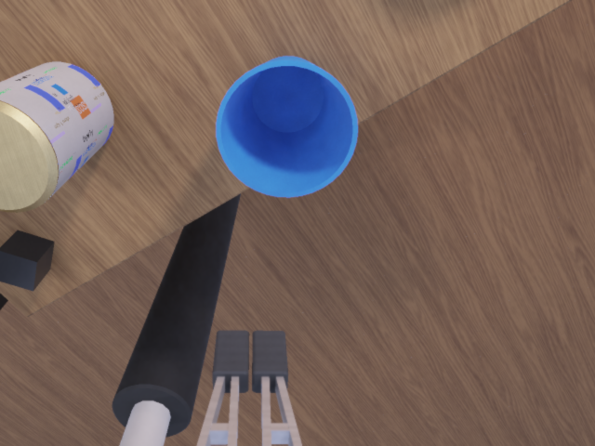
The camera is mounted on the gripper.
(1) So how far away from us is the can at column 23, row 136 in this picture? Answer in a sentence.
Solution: Looking through the camera, the can at column 23, row 136 is about 0.257 meters away.
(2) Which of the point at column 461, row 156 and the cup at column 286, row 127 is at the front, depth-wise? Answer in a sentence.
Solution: Between the point at column 461, row 156 and the cup at column 286, row 127, the one more in the foreground is the cup at column 286, row 127.
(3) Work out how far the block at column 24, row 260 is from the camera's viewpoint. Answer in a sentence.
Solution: The camera sees the block at column 24, row 260 at a depth of 0.391 meters.
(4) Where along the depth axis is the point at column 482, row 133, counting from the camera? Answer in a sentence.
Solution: Seen from the camera, the point at column 482, row 133 lies at a depth of 1.117 meters.
